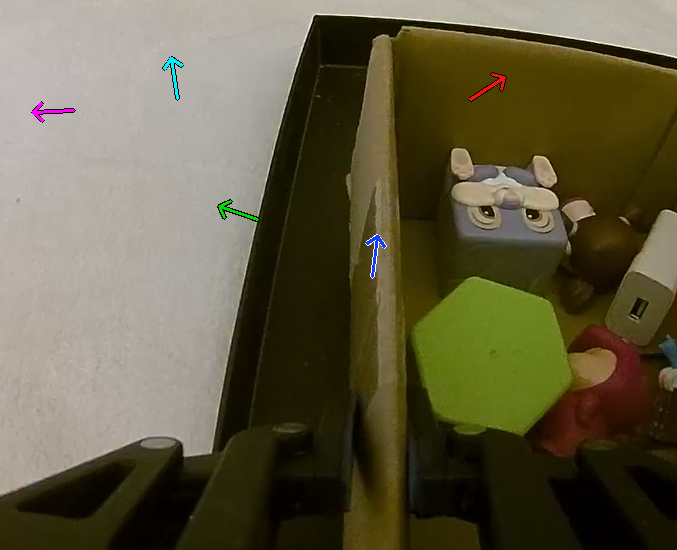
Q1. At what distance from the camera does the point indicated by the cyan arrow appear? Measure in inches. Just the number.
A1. 13.4

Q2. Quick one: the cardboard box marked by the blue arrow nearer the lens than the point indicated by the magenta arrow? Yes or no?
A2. yes

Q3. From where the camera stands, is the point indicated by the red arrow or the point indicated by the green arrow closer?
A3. point indicated by the red arrow

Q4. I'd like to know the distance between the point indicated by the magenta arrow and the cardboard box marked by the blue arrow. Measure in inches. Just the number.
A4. 10.6

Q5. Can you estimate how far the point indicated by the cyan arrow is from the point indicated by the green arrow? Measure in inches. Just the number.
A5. 4.9

